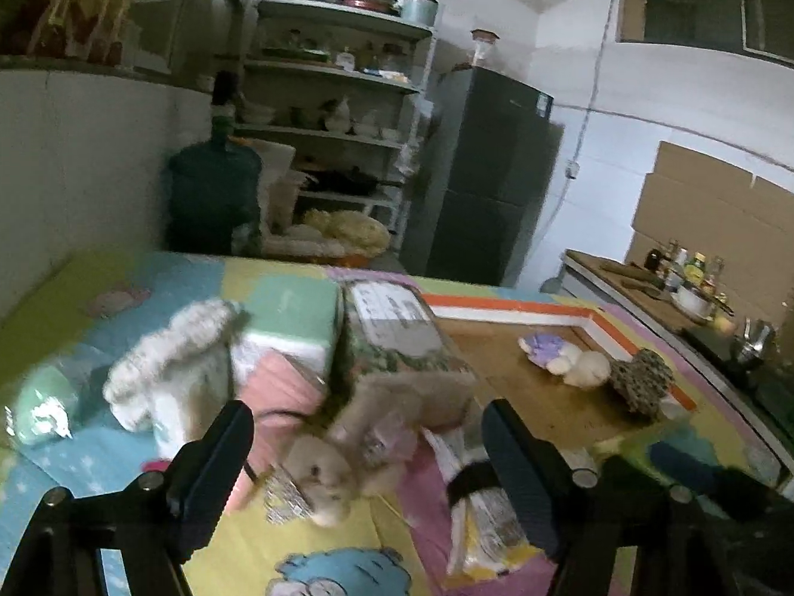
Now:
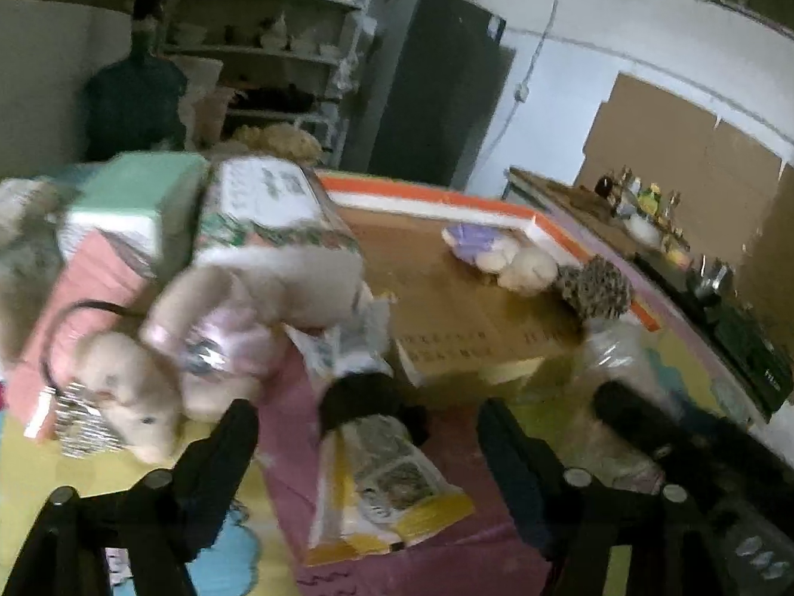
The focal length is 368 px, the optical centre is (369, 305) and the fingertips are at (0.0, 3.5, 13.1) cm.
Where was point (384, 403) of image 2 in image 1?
[500, 479]
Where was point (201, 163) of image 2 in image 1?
[337, 288]
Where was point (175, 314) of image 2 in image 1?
[356, 422]
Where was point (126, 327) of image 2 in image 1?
[312, 430]
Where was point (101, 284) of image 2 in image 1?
[289, 396]
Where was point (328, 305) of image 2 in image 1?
[446, 410]
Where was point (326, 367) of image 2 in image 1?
[456, 458]
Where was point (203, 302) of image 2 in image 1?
[375, 414]
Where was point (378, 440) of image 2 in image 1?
[495, 504]
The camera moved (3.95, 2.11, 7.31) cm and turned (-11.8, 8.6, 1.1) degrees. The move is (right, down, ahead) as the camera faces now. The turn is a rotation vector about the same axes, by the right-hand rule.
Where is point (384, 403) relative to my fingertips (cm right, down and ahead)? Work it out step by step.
In image 1: (500, 479)
Lens distortion: too large to triangulate
Depth by eye ≈ 13.0 cm
Right of the camera = (x - centre x) × depth / focal length = (384 - 369) × 13.0 / 368 = 0.5 cm
Down from the camera = (y - centre y) × depth / focal length = (403 - 305) × 13.0 / 368 = 3.5 cm
Offset = (right, down, depth) - fingertips = (0.5, 3.5, 13.0) - (0.0, 3.5, 13.1) = (0.5, 0.0, -0.1) cm
Would closing now pinch that exact spot? yes
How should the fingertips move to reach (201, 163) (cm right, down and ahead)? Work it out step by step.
In image 1: (337, 288)
Lens distortion: too large to triangulate
Depth by eye ≈ 20.3 cm
Right of the camera ≈ -10.7 cm
Down from the camera ≈ -9.0 cm
Offset = (right, down, depth) - fingertips = (-10.7, -9.0, 20.3) - (0.0, 3.5, 13.1) = (-10.7, -12.5, 7.2) cm
Would closing now pinch that exact spot? no
